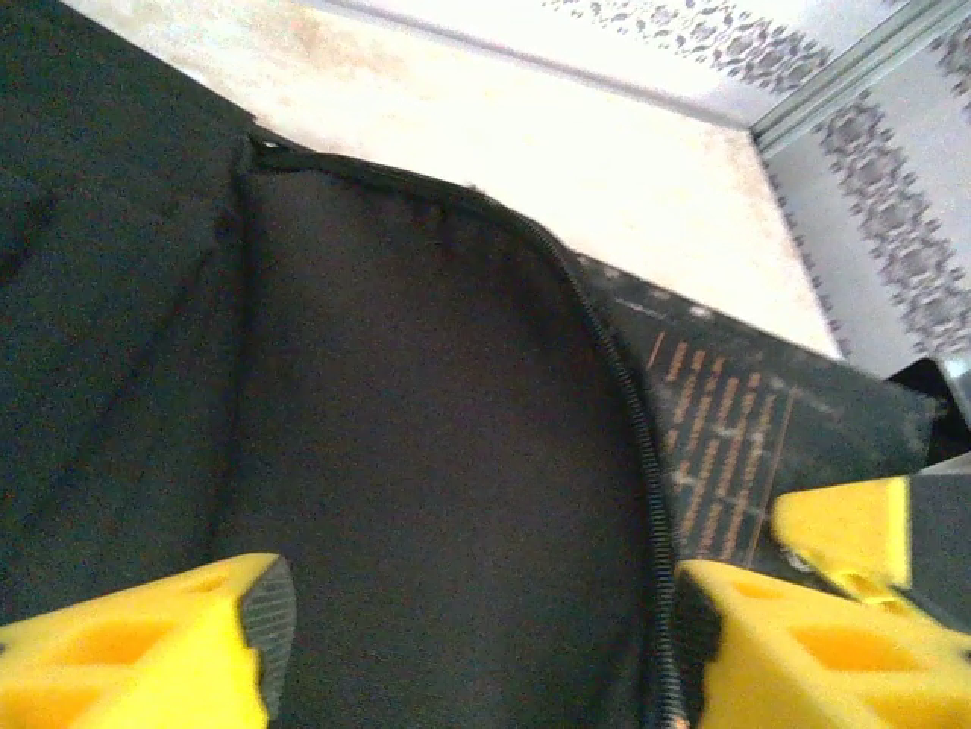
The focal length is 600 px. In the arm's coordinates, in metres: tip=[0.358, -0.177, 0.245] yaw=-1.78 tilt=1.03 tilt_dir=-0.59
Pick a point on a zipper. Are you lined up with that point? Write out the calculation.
Zipper: pixel (615, 357)
Going straight down, the gripper lands at: (217, 636)
Error right in the image ≈ 0.080 m
Error up in the image ≈ 0.084 m
Image right, in the arm's axes = (cos(yaw), sin(yaw)) = (cos(-1.78), sin(-1.78)) = (-0.208, -0.978)
Image up, in the arm's axes = (-sin(yaw), cos(yaw)) = (0.978, -0.208)
Move = error right * image right + error up * image up = 0.080 * (-0.208, -0.978) + 0.084 * (0.978, -0.208) = (0.066, -0.096) m
Goal = tip + move = (0.358, -0.177) + (0.066, -0.096) = (0.424, -0.273) m
Length of the move = sqrt(0.066^2 + (-0.096)^2) = 0.116 m
Lined up (within 0.02 m)? 0.116 >= 0.02, so no
